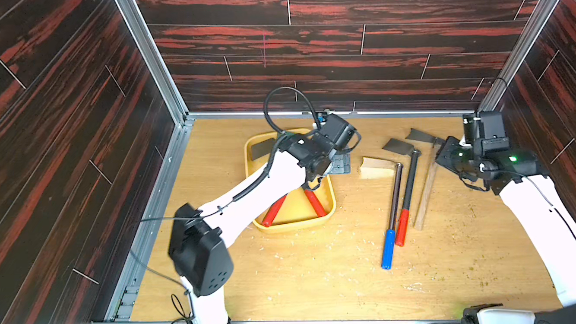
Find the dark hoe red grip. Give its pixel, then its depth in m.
(401, 146), 1.102 m
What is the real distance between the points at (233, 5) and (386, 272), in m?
0.858
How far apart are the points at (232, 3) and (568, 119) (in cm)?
97.0
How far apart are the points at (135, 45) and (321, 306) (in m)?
0.937
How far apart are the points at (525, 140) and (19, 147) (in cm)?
129.2
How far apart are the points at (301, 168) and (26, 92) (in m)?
0.550
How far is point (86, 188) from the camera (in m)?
0.768
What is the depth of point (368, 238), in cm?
91.9
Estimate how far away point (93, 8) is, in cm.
79.7
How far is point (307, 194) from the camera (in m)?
0.964
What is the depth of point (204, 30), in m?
0.976
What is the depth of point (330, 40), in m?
0.992
